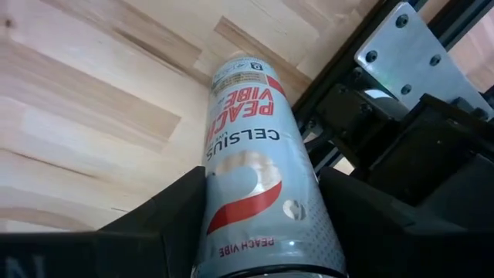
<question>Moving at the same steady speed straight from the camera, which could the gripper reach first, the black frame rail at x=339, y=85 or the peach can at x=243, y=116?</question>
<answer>the peach can</answer>
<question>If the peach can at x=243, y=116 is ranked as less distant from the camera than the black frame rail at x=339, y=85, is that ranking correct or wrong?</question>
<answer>correct</answer>
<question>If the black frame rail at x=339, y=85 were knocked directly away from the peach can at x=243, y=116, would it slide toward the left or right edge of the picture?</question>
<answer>right</answer>
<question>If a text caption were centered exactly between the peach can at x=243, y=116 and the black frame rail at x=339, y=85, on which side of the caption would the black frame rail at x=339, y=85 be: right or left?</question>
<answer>right</answer>
